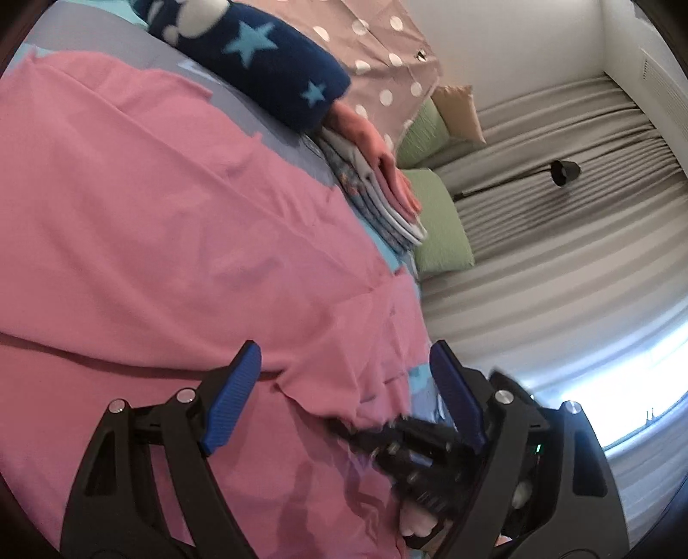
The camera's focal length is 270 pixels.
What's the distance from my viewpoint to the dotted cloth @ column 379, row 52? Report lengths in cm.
~71.3 centimetres
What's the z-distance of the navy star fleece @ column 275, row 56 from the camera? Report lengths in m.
~0.192 metres
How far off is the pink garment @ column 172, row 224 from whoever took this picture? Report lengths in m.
~0.117 metres
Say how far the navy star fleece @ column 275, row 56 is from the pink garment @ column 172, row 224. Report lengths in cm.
~20.6 centimetres
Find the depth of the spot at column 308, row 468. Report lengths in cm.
~13.3 centimetres
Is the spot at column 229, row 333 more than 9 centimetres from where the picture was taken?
yes
